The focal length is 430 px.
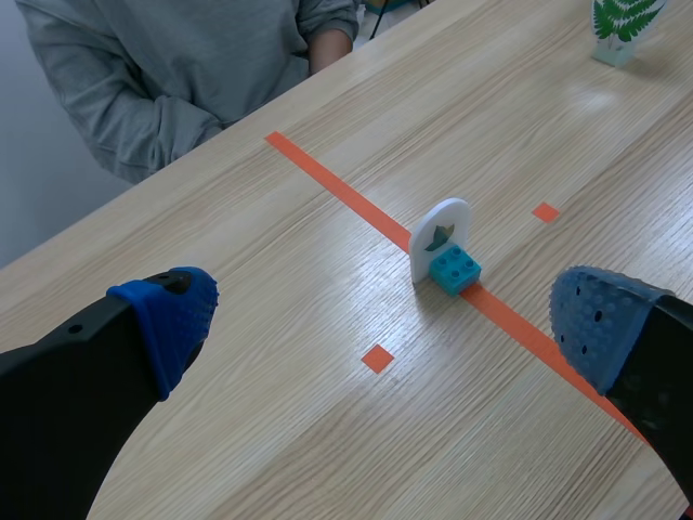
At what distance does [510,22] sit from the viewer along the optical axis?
608 millimetres

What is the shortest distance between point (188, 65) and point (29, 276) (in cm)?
41.3

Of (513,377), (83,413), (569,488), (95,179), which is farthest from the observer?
(95,179)

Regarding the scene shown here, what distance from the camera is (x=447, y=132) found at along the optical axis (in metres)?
0.499

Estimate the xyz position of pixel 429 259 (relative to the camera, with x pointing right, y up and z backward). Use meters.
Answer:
(0.069, 0.008, -0.370)

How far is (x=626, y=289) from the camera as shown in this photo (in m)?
0.086

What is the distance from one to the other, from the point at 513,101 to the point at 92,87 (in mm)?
626

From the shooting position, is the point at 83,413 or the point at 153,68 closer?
the point at 83,413

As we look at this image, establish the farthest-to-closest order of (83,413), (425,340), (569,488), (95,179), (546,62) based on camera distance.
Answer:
1. (95,179)
2. (546,62)
3. (425,340)
4. (569,488)
5. (83,413)

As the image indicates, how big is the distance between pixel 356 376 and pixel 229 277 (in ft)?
0.565

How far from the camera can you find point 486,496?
286 mm

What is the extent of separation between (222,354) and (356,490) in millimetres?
166

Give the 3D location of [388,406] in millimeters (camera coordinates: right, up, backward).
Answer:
(30, -108, -332)

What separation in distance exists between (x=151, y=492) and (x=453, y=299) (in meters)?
0.289

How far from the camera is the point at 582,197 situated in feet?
1.354

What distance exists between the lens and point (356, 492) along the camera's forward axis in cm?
30.2

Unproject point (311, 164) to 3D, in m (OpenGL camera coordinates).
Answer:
(-0.046, 0.125, -0.509)

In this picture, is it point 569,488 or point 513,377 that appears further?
point 513,377

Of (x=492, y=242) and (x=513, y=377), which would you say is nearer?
(x=513, y=377)

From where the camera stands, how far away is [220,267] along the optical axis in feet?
1.455

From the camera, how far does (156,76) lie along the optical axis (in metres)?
0.691

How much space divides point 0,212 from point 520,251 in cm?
114.5

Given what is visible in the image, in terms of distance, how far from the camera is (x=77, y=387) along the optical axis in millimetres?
71
